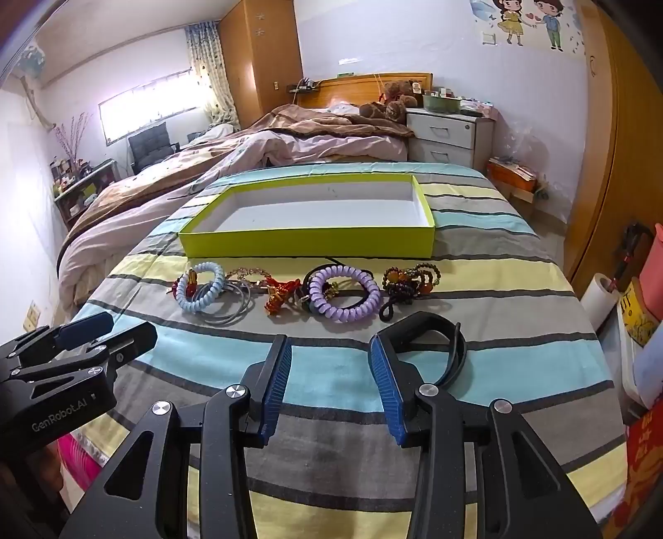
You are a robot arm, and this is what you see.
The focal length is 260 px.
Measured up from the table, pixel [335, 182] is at 19 mm.
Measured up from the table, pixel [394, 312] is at 0 mm.
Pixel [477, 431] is 62 mm above the table.
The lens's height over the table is 144 mm.
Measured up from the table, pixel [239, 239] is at 21 mm.
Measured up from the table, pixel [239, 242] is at 18 mm.
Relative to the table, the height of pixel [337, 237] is 21 mm.
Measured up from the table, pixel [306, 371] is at 0 mm.
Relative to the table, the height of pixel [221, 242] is 19 mm.
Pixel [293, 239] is 19 mm above the table.
